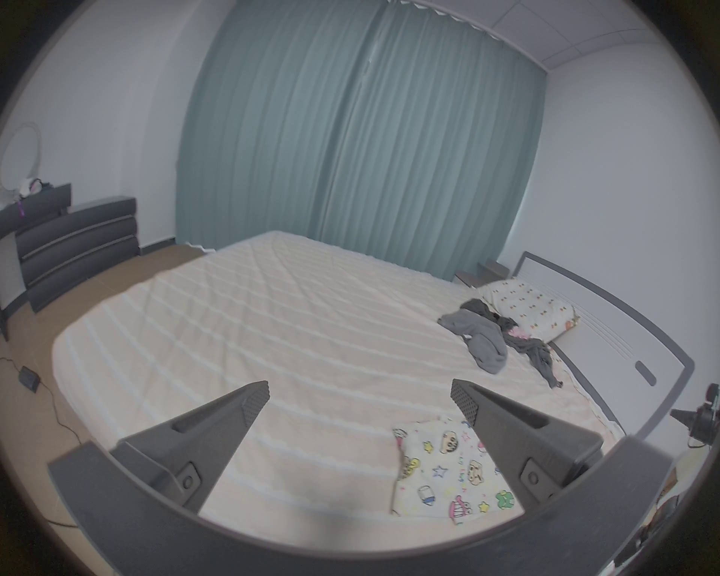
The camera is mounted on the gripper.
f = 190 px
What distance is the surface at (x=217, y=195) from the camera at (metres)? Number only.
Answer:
1.48
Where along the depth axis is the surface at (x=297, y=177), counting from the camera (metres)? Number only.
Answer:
1.44
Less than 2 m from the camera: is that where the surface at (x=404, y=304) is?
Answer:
yes
